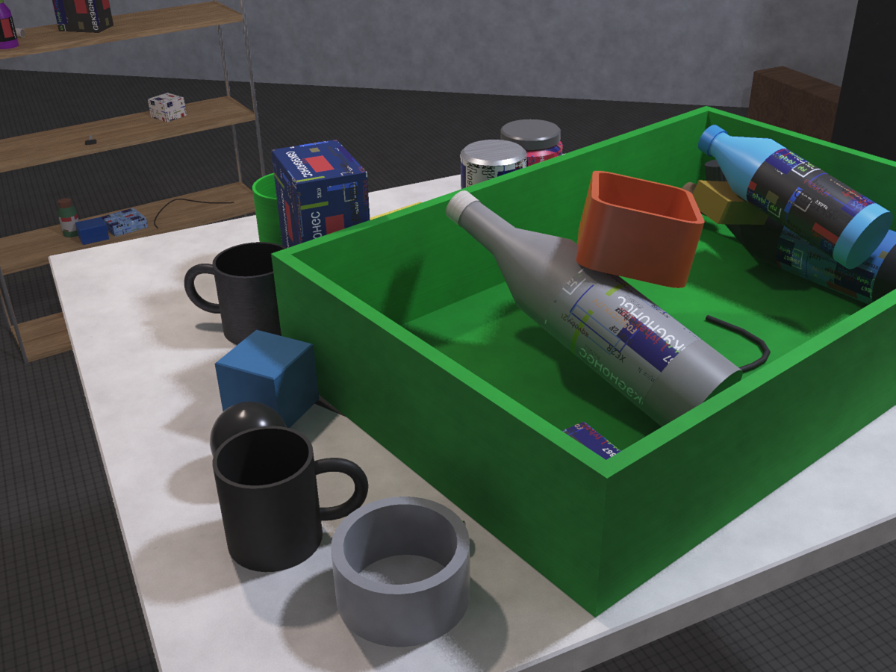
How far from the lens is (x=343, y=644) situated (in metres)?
0.64

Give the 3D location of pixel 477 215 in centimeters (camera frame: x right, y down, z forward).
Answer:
(2.7, -11.0, 88.8)

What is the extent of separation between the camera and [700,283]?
3.408 feet

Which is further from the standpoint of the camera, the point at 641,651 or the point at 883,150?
the point at 883,150

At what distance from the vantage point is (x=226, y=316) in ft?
3.10

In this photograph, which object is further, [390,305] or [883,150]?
[883,150]

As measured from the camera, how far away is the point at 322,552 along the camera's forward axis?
70.9 centimetres

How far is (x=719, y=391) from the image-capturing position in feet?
2.53

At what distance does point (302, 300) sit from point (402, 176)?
8.165ft

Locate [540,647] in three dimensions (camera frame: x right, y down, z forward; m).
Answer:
(0.060, 0.202, 0.632)

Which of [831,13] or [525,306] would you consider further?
[831,13]

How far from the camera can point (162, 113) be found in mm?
2322

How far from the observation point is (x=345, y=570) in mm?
628

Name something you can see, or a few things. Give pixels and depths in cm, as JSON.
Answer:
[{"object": "mug", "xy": [281, 508], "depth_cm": 66.7}, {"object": "bottle", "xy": [800, 196], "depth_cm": 92.9}]

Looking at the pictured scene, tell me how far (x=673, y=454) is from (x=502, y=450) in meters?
0.12

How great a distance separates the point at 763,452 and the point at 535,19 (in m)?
3.37

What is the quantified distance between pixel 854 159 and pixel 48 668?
1.39 m

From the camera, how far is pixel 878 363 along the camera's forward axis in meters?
0.79
